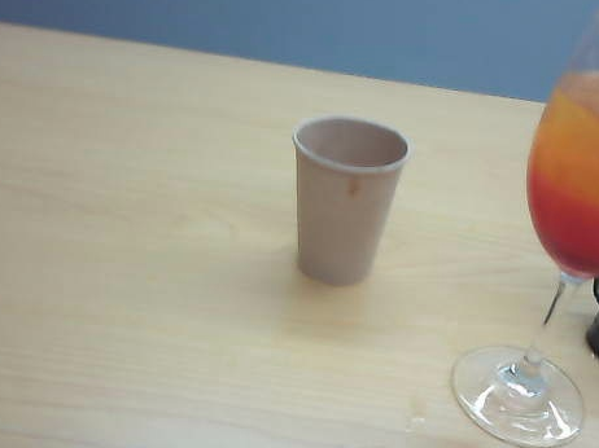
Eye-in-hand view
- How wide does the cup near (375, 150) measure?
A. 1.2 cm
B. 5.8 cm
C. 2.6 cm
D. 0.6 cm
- B
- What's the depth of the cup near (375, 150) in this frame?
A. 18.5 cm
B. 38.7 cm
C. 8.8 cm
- B
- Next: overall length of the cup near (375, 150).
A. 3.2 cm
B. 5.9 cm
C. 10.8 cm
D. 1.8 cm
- C
